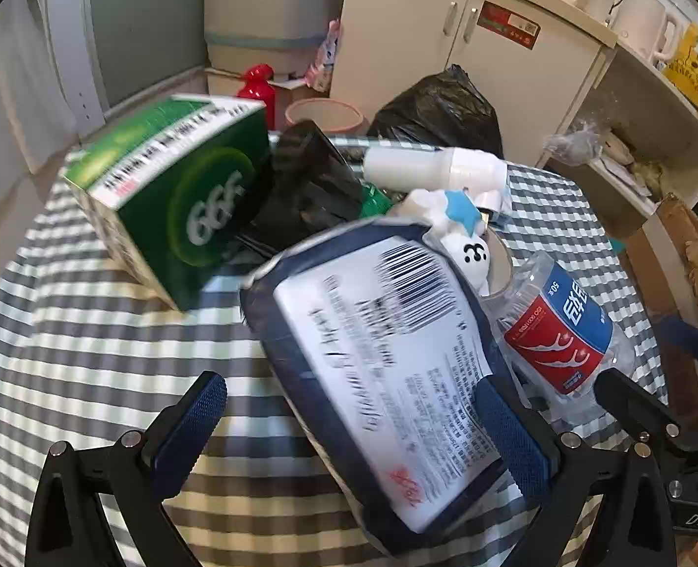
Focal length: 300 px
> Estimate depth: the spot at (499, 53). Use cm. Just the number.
51.2
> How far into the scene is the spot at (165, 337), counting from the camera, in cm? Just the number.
13.7
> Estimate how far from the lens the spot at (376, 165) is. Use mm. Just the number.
200
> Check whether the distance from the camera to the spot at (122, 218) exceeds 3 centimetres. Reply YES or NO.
YES
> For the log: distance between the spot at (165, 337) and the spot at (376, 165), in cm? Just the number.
17.2
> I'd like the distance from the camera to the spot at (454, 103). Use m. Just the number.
0.597
